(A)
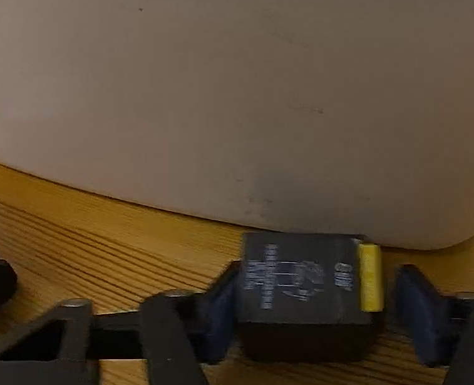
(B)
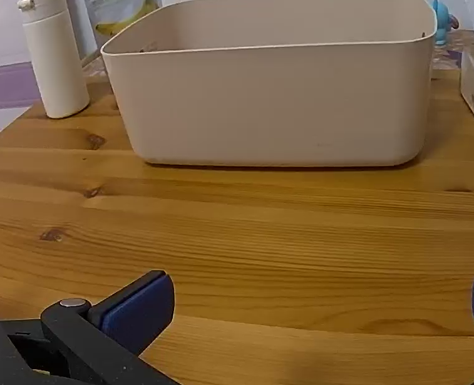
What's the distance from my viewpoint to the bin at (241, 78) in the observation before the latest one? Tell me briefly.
About 0.116m from the camera.
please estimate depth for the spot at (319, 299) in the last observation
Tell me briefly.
Roughly 0.283m from the viewpoint.
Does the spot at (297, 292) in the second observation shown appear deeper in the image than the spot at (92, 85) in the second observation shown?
No
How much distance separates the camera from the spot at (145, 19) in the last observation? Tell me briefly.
Looks like 0.478m.
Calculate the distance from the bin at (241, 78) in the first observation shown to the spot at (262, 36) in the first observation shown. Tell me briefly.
About 0.015m.
